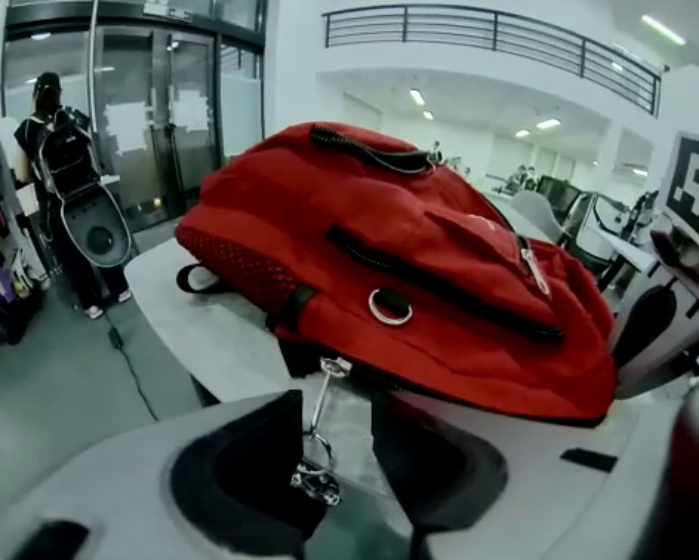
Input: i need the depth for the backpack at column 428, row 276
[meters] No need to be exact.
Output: 0.14 m
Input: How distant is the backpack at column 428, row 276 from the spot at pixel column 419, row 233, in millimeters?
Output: 29 mm
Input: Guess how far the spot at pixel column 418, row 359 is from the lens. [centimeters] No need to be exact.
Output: 12 cm
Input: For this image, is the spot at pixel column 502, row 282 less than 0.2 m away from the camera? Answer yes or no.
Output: Yes
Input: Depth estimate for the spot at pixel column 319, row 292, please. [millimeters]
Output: 130 mm
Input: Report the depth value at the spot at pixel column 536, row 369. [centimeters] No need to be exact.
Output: 13 cm
